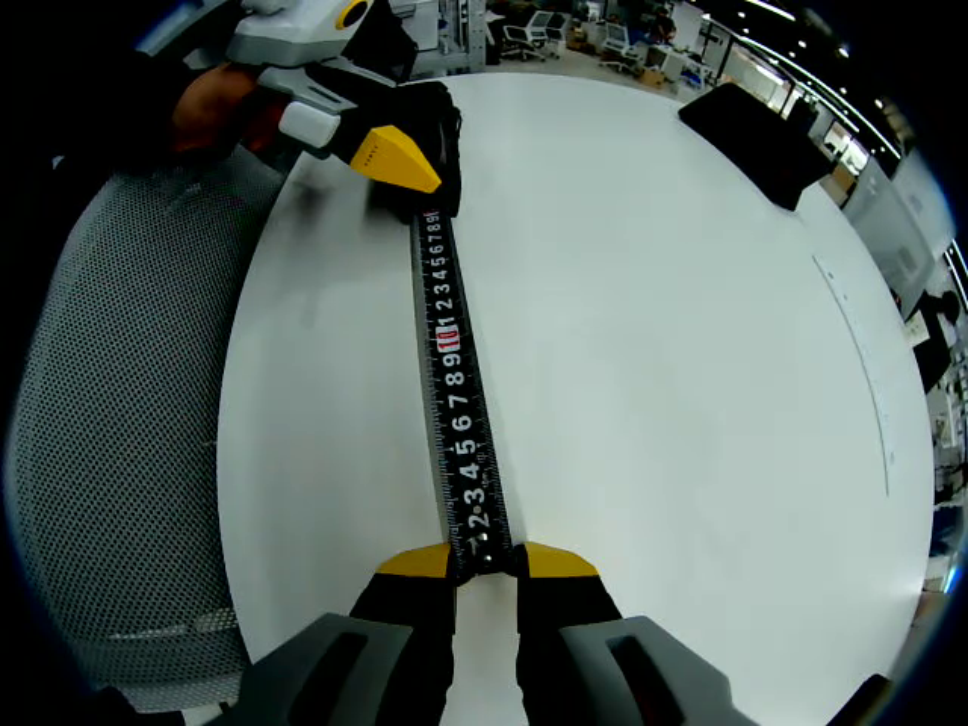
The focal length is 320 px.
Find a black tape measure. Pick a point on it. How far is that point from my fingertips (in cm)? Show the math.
Where the fingertips would meet: at (494, 532), depth ≈ 12.5 cm
Black tape measure: at (462, 445), depth ≈ 12.0 cm
Forward = object depth - fingertip depth = 12.0 - 12.5 = -0.5 cm
Right of the fingertips ≈ -1.3 cm
Down from the fingertips ≈ -3.9 cm
Straight-line distance = √(forward² + right² + down²) = √((-0.5)² + (-1.3)² + (-3.9)²) = 4.1 cm
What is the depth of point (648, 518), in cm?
12.9
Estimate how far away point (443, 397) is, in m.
0.13
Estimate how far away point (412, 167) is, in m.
0.14
